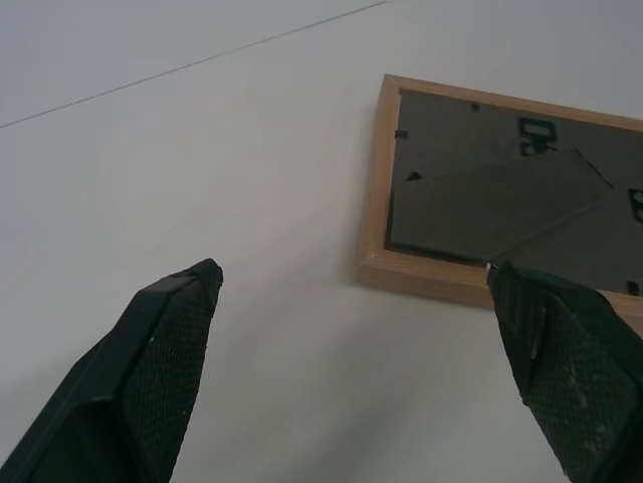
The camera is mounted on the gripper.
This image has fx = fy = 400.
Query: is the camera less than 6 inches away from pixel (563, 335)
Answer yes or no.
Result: yes
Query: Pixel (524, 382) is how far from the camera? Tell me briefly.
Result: Estimated at 3.2 inches.
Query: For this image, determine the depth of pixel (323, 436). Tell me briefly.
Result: Depth: 5.7 inches.
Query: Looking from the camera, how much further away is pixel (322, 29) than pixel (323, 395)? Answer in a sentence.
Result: Pixel (322, 29) is farther by 5.0 inches.
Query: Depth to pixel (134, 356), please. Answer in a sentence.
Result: It's 2.4 inches away.
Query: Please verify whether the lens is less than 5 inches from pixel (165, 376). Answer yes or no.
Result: yes
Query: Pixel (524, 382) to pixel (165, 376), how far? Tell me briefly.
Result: Roughly 2.8 inches.
